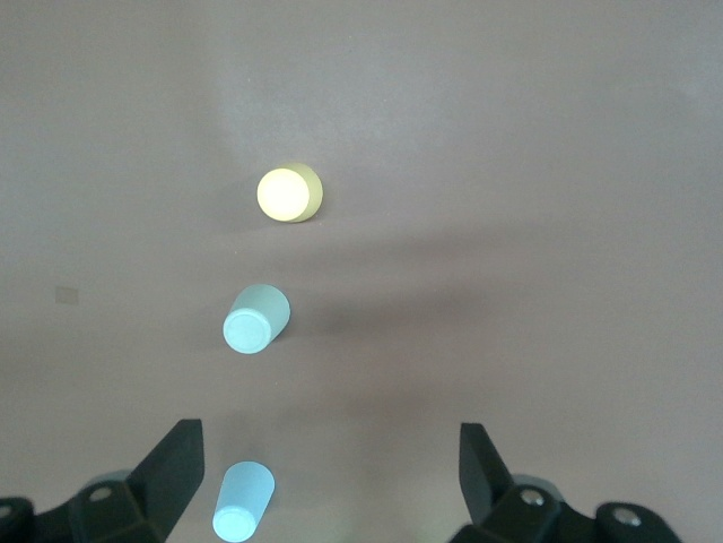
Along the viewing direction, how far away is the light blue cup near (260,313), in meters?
Estimated at 0.503 m.
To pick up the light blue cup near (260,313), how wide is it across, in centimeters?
The light blue cup near (260,313): about 6.3 cm.
